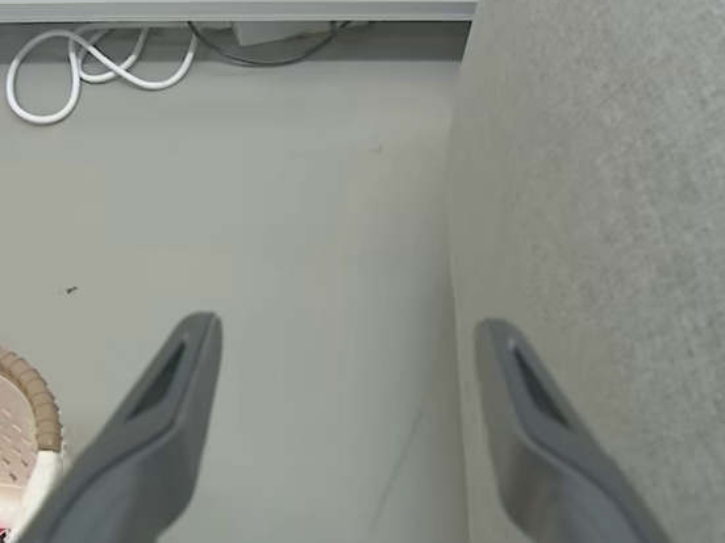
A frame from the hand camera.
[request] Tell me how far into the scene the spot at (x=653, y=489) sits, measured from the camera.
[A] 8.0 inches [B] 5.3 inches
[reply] [B] 5.3 inches
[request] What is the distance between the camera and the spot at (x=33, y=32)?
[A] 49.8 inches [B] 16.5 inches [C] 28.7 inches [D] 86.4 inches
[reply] [C] 28.7 inches
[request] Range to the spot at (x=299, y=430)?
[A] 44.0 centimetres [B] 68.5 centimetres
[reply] [A] 44.0 centimetres
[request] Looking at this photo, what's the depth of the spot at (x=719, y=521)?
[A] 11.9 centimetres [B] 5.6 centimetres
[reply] [A] 11.9 centimetres
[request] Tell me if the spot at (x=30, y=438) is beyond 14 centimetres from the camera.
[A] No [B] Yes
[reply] [B] Yes
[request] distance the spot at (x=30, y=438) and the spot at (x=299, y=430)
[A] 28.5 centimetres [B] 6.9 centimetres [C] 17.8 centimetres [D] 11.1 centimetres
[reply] [C] 17.8 centimetres
